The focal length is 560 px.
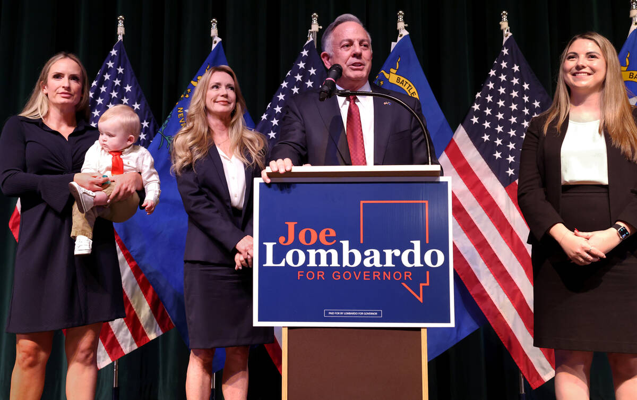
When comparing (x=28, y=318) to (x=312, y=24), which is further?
(x=312, y=24)

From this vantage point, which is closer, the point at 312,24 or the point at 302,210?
the point at 302,210

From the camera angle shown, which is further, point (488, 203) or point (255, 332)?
point (488, 203)

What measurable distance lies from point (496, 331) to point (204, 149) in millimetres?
1859

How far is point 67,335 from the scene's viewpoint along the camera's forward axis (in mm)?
2434

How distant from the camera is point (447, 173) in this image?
3.28 m

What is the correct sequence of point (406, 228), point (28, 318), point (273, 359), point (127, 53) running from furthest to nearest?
point (127, 53)
point (273, 359)
point (28, 318)
point (406, 228)

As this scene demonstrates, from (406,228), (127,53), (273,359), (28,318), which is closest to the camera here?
(406,228)

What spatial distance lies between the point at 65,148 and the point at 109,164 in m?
0.23

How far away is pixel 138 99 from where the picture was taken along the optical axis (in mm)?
3590

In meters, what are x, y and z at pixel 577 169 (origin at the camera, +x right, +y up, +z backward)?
(1.01, 0.12, -2.19)

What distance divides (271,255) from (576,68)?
4.96 ft

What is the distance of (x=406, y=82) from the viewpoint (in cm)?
345

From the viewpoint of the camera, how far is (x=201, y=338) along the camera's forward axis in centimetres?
237

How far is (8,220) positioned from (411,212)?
128 inches

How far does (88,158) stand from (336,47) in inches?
48.2

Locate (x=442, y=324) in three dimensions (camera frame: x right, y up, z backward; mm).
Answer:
(367, -368, -1649)

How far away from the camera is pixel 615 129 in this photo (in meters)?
2.18

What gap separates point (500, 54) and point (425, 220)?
7.13ft

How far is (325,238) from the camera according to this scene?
170cm

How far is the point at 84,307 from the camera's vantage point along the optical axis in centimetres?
237

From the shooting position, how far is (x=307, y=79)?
11.5 ft

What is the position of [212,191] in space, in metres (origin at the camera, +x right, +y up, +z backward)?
(-0.48, 0.04, -2.53)
